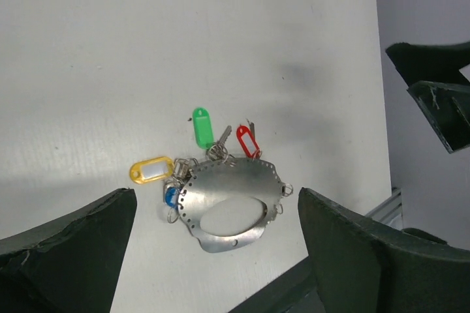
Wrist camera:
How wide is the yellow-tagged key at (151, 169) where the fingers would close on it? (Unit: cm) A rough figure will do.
Approximately 2 cm.
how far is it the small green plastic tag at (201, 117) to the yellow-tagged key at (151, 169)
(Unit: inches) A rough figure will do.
~3 in
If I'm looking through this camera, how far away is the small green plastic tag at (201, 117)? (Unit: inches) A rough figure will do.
About 13 in.
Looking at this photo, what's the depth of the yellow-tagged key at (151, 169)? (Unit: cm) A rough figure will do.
Estimated at 29 cm.
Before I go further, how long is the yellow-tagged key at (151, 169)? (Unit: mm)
50 mm or so.
